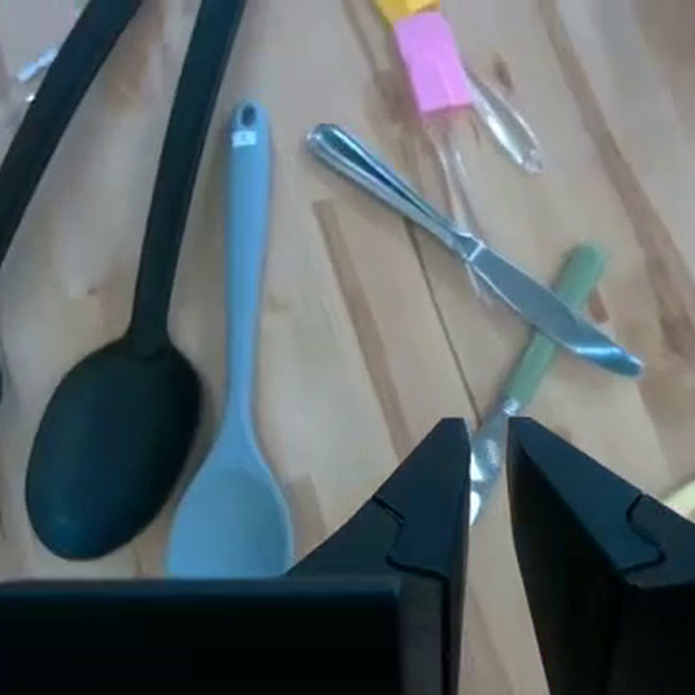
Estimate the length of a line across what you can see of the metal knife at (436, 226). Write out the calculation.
Actual size: about 21.4 cm
Edges: (313, 130), (628, 375)
Size in the image = sqrt((628 - 313)^2 + (375 - 130)^2) = 399 px
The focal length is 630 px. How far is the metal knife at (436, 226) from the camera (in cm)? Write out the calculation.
Distance from the camera = focal length * actual size / size in the image = 630 * 21.4 / 399 = 33.8 cm
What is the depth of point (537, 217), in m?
0.346
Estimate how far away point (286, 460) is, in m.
0.309
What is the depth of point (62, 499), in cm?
26.6
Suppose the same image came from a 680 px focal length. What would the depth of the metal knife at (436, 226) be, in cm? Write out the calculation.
Distance from the camera = focal length * actual size / size in the image = 680 * 21.4 / 399 = 36.5 cm
